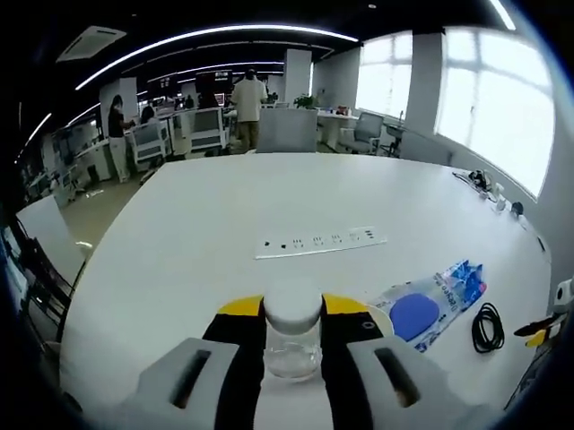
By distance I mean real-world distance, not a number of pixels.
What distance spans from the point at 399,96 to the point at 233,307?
12.089ft

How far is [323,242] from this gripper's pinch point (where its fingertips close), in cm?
26.9

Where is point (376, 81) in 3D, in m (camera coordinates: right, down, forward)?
(1.717, -2.720, 2.927)

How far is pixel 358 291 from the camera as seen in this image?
0.29 meters

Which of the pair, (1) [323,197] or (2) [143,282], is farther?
(1) [323,197]

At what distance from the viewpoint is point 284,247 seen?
1.209 feet

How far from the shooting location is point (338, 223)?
440 mm

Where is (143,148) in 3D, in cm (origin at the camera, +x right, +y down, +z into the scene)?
(-209.7, -90.7, 193.0)

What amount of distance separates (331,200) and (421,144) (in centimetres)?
129.8

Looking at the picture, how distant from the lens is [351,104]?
12.994 ft

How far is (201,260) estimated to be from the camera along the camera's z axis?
1.063 ft

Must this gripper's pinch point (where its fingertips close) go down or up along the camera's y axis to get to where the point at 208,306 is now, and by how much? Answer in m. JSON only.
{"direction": "down", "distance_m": 0.096}

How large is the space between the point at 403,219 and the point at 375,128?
2.63 metres

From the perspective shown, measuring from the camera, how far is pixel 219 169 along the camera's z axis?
67.5cm

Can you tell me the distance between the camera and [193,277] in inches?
11.38

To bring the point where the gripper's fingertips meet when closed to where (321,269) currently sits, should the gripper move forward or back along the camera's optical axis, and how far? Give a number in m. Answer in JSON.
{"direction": "forward", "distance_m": 0.204}

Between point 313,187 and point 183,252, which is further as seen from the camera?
point 313,187

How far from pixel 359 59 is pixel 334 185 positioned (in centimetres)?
460.6

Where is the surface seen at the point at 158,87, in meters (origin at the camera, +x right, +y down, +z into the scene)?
(-2.270, -2.114, 2.031)

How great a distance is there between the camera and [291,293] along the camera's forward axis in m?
0.10

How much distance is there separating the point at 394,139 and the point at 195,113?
2.88 meters

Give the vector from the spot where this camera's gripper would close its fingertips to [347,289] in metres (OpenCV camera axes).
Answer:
(0.094, 0.080, 0.167)

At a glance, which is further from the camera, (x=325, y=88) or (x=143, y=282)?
(x=325, y=88)

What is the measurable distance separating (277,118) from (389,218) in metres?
1.23

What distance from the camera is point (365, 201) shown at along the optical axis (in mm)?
534

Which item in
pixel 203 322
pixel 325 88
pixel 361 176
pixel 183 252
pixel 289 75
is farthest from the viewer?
pixel 325 88

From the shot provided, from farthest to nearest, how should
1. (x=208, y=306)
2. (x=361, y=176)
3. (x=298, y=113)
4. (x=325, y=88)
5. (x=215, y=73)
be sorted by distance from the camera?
(x=325, y=88)
(x=215, y=73)
(x=298, y=113)
(x=361, y=176)
(x=208, y=306)
